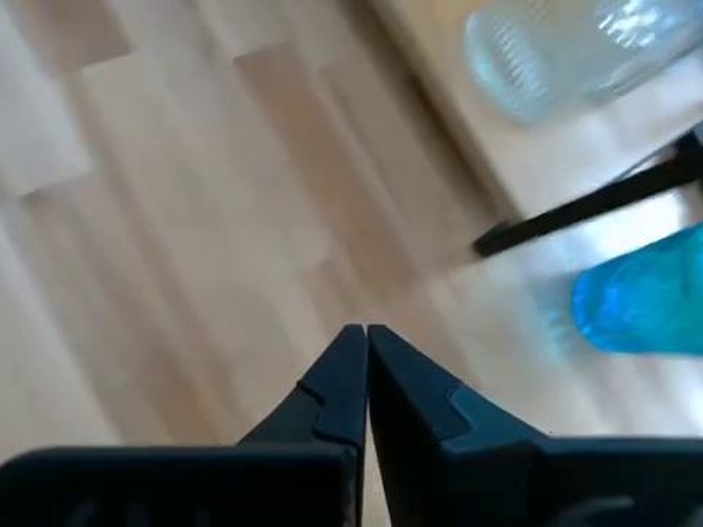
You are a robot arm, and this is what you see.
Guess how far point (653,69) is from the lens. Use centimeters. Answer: 30.2 centimeters
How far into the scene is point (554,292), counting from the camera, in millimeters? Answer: 290 millimeters
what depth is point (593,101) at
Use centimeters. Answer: 27.5 centimeters
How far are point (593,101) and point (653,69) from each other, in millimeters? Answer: 63 millimeters
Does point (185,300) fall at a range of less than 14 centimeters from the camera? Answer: no
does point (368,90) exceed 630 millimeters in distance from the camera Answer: no
